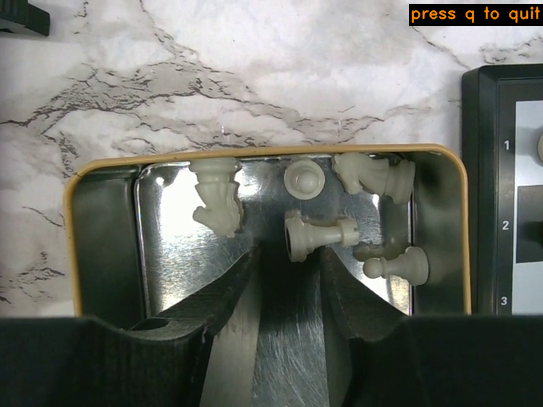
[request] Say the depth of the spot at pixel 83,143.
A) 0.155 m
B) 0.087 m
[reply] A) 0.155 m
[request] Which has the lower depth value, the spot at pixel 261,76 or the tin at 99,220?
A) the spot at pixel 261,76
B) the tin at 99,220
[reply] B) the tin at 99,220
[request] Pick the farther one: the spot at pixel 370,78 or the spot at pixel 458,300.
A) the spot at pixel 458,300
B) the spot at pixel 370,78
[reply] B) the spot at pixel 370,78
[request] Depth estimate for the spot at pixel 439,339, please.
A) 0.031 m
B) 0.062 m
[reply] A) 0.031 m
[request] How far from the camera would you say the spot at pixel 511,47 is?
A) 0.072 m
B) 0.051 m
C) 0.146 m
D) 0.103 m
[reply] C) 0.146 m
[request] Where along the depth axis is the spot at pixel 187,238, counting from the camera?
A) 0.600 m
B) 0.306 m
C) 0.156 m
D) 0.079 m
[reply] C) 0.156 m
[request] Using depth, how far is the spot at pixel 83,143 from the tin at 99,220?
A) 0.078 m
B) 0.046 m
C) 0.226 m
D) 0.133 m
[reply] B) 0.046 m
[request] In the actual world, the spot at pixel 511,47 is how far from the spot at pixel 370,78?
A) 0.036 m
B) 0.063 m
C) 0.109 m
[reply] B) 0.063 m
